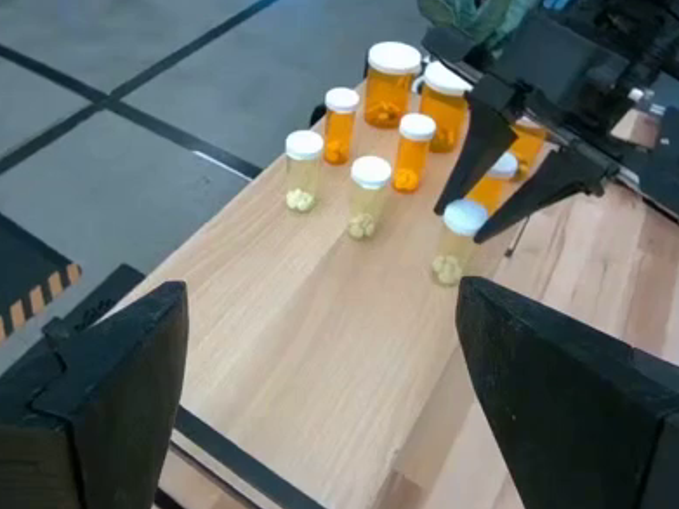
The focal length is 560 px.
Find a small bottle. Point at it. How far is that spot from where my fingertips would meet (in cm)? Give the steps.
Where the fingertips would meet: at (323, 305), depth ≈ 11.0 cm
Small bottle: at (417, 125), depth ≈ 42.1 cm
Ahead = object depth - fingertip depth = 42.1 - 11.0 = 31.1 cm
Right of the fingertips ≈ 9.9 cm
Down from the fingertips ≈ -8.0 cm
Straight-line distance = √(ahead² + right² + down²) = √(31.1² + 9.9² + (-8.0)²) = 33.6 cm
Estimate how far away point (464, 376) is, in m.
0.50
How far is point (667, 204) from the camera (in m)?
0.28
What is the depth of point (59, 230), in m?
1.74
